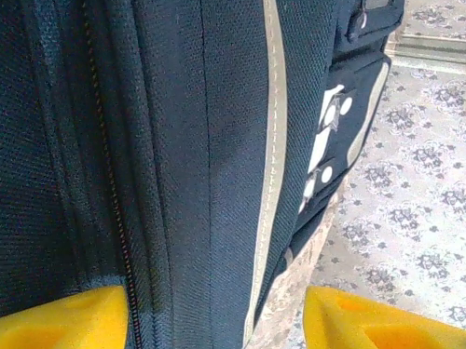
The gripper should line up with the large navy-blue fabric backpack seen at column 142, row 117; which way should it move sideways?
Answer: left
Is the zip seen at column 131, row 285 down or up from the large navy-blue fabric backpack seen at column 142, row 117 as it appears in the image?
Answer: down
In which horizontal direction in the image should the gripper be moved to line up with the zip seen at column 131, row 285?
Answer: left
